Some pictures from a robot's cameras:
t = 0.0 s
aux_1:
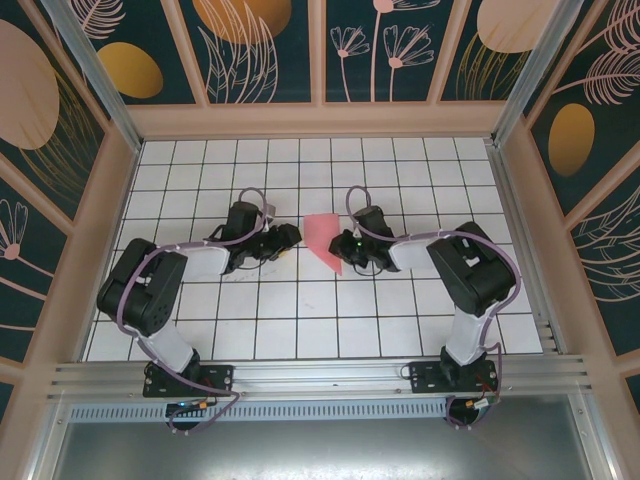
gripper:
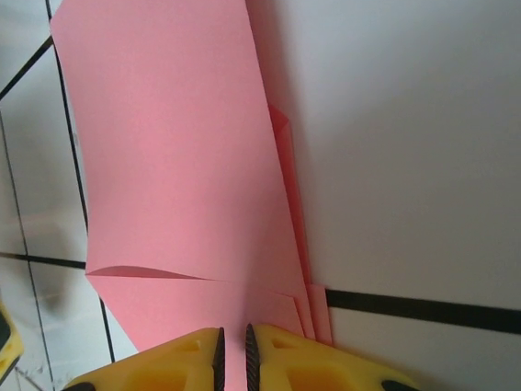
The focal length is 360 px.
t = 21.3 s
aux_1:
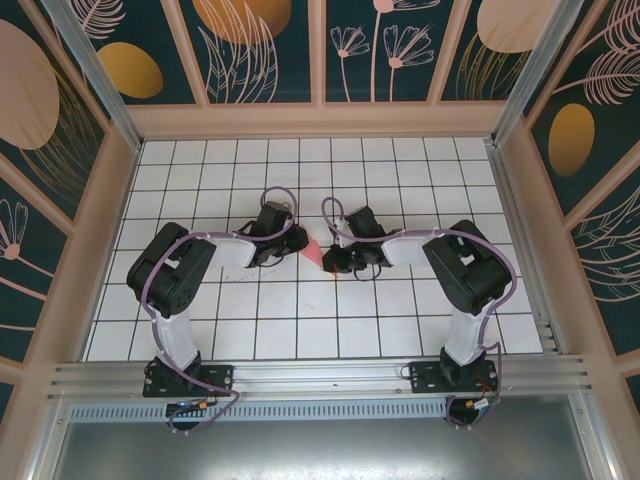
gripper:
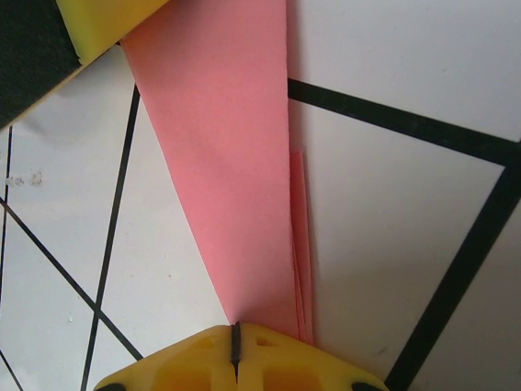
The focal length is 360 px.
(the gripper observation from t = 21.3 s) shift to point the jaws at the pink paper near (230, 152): left: 0 cm, then up: 4 cm
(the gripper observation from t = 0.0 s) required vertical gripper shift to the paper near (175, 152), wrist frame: up: 4 cm
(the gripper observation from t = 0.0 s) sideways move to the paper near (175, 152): left: 2 cm
